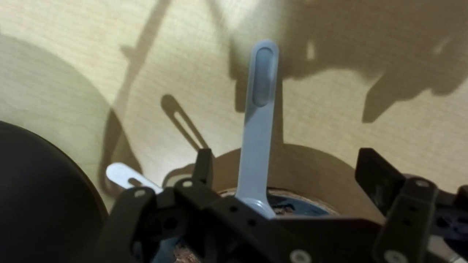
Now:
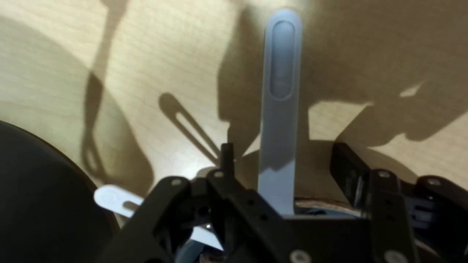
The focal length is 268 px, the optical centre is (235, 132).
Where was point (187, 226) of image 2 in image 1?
on the gripper
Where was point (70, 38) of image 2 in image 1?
[82, 62]
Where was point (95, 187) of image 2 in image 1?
[93, 185]
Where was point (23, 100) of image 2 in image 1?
[37, 110]
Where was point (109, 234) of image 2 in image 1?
[102, 226]
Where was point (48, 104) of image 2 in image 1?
[58, 114]
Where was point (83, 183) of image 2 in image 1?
[83, 180]
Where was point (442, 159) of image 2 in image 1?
hidden
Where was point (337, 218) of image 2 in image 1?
on the gripper
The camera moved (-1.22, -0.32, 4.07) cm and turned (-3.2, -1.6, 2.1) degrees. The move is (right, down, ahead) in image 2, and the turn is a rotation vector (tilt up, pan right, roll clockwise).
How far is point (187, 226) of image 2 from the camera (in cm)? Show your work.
In image 1: it moves with the camera, so can't triangulate
Estimated depth ~ 11.6 cm
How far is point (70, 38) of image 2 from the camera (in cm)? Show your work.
In image 1: (82, 62)
Lens distortion: small
With the camera's turn undone = (82, 62) rotated by (3.2, 1.6, -2.1) degrees = (87, 53)
Parallax in x = 87 - 70 = 17 px
Pixels from centre = 87 - 235 = -148 px
Depth = (focal length * move right - pixels from centre * move ahead) / parallax = (268 * (-1.22) - (-148) * 4.07) / 17 = (-326.96 - (-602.36)) / 17 = 275.4 / 17 = 16.2 cm
